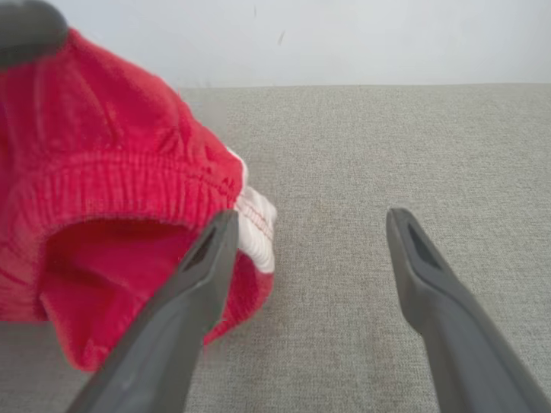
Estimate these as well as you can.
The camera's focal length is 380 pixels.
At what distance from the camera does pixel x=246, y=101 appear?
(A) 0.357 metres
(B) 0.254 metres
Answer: A
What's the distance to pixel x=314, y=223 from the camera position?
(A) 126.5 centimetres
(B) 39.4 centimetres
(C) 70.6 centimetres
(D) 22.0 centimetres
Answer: D
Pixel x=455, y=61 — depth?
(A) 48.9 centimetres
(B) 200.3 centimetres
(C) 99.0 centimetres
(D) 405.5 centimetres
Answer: A
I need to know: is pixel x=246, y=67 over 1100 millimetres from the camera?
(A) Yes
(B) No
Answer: B
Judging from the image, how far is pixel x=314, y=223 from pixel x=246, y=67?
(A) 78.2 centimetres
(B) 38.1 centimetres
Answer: B
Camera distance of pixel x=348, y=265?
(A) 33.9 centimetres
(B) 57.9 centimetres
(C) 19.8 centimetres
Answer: C
